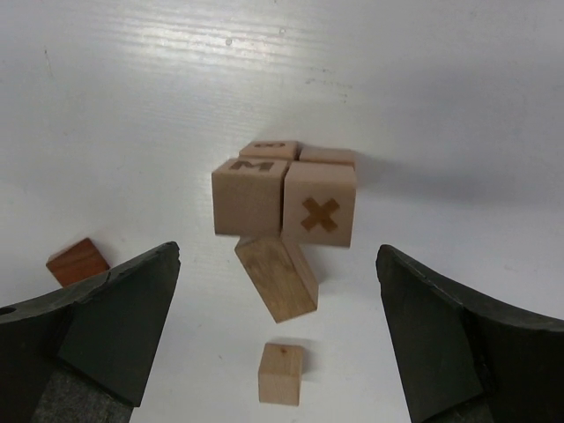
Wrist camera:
If a card slides sideways across the lens and the small dark-brown rectangular wooden block at (81, 262) is still visible after the tan block at (275, 263) is hidden, which side did the card come from, right or left? Right
Turn this photo 90° to the right: does the small dark-brown rectangular wooden block at (81, 262) end up below or above the tan block at (275, 263)? Above
